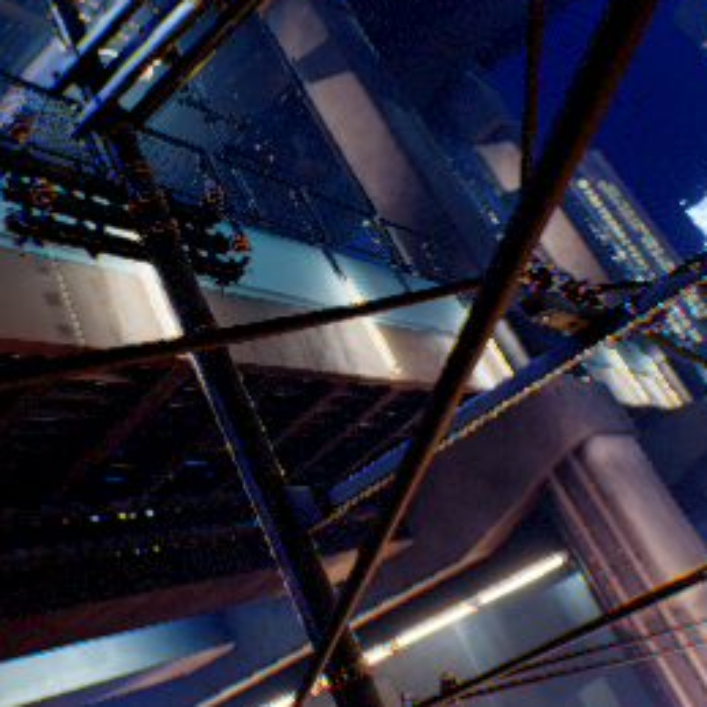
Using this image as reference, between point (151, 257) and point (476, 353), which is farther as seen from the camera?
point (151, 257)

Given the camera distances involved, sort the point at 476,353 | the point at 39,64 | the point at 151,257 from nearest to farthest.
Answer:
the point at 476,353, the point at 151,257, the point at 39,64

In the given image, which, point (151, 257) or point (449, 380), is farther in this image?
point (151, 257)

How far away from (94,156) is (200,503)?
18.8ft

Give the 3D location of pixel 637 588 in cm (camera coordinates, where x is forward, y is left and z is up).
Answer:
(1722, -506, -417)

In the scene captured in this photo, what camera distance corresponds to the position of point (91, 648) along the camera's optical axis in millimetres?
17821

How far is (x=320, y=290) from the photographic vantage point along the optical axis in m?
13.7

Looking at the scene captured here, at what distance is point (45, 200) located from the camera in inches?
170

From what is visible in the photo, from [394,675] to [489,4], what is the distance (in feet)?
77.7

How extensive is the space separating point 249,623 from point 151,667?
2.67 meters

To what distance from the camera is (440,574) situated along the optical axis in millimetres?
19434

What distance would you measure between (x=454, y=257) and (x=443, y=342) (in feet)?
11.0

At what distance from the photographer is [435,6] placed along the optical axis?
105ft

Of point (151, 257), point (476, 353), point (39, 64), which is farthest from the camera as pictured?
point (39, 64)

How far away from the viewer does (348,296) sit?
14383 mm

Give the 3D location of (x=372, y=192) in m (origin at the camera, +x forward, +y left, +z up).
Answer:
(20.67, -0.37, 3.92)

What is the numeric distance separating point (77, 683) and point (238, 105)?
19903 mm

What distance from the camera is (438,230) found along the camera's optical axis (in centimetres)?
1973

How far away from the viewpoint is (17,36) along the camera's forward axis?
23.6m

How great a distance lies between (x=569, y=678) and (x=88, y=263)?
29.4 metres

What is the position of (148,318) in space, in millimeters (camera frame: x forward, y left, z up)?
(9720, 2358, 436)

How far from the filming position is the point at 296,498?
4.33 m
